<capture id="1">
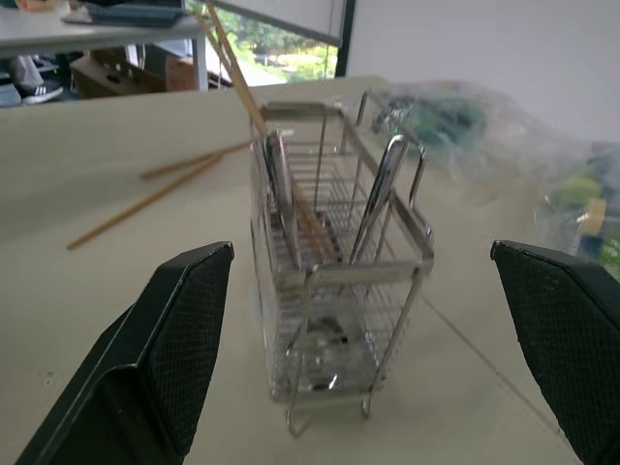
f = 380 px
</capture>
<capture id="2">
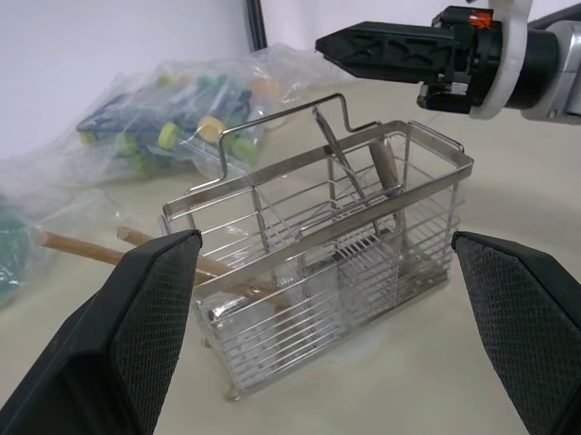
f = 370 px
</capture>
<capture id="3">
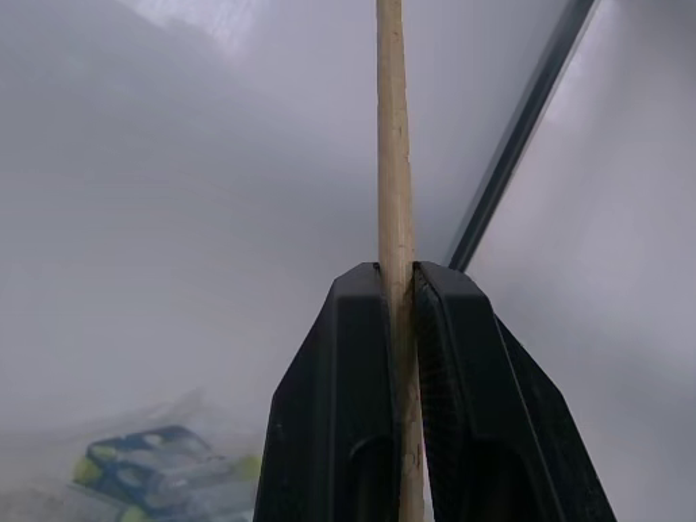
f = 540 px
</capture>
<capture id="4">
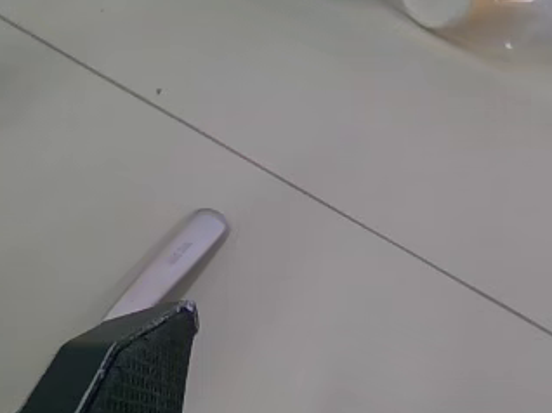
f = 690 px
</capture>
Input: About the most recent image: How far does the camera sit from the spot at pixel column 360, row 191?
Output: around 304 millimetres
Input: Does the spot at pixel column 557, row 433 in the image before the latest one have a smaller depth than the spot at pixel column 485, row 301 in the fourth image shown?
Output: yes
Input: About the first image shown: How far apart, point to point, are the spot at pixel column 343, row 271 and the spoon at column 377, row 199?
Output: around 66 millimetres
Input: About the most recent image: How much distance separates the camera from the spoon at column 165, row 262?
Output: around 230 millimetres
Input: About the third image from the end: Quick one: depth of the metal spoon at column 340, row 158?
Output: around 274 millimetres
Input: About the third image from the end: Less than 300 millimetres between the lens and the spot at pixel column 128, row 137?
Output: no
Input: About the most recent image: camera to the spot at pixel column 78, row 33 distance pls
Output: around 336 millimetres
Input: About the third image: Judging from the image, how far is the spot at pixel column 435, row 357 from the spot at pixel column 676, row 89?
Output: around 869 millimetres
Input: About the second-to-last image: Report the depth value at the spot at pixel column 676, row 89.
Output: around 761 millimetres
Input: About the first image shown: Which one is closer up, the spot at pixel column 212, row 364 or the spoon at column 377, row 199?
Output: the spot at pixel column 212, row 364
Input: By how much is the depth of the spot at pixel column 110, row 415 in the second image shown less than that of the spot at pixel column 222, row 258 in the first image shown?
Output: 35 millimetres
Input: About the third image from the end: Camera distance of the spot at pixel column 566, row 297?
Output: around 64 millimetres
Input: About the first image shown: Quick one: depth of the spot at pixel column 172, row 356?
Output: around 65 millimetres
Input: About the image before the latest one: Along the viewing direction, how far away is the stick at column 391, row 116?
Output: around 106 millimetres
